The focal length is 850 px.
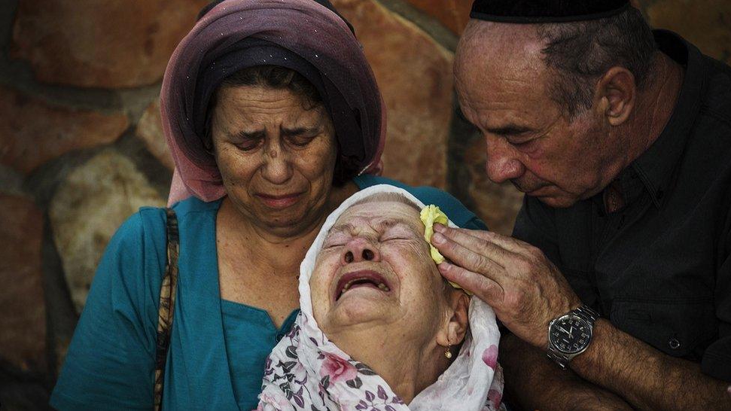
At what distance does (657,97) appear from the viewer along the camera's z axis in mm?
2730

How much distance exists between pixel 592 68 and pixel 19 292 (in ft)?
9.08

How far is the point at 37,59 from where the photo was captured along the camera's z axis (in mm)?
3739

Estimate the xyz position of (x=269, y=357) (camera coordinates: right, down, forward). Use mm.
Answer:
(-321, 505, 2824)

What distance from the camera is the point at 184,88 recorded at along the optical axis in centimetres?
290

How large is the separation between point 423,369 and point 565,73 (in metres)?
1.02

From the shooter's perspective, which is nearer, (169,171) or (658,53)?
(658,53)

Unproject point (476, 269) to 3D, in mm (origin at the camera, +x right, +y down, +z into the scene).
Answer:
(347, 199, 2660)

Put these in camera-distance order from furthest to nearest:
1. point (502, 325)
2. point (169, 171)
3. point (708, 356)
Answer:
point (169, 171) → point (502, 325) → point (708, 356)

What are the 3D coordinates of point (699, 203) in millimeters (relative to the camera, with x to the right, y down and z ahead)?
(1033, -6, 2623)

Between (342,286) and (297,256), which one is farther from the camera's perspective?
(297,256)

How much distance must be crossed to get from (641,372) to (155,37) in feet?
8.14

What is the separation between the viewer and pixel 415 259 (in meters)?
2.68

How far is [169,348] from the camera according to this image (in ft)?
9.54

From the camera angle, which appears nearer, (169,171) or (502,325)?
(502,325)

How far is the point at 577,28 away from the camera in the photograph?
260cm

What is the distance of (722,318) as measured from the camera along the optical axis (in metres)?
2.54

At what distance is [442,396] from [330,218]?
74cm

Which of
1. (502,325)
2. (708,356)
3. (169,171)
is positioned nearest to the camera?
(708,356)

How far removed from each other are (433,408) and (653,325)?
2.51ft

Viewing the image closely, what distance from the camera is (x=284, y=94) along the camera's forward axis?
2797mm

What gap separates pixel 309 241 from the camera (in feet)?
10.6

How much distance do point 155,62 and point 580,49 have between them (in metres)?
2.02
